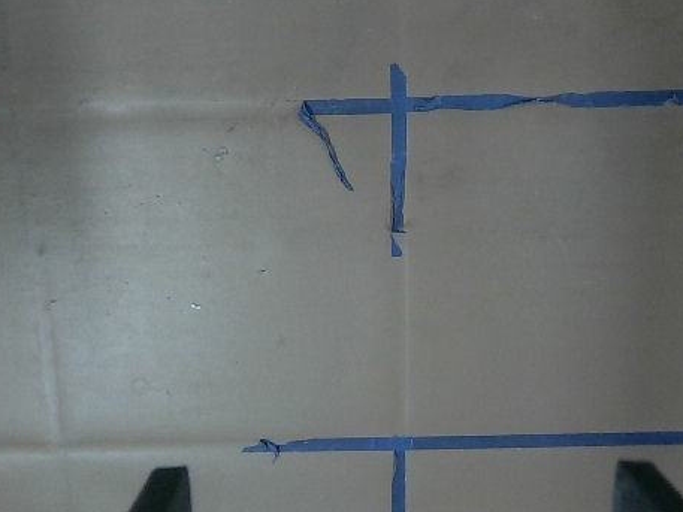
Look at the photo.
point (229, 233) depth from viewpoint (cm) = 47.2
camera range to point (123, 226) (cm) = 47.1
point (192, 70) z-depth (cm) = 44.7
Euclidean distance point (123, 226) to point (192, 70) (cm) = 11.5
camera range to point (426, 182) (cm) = 46.2
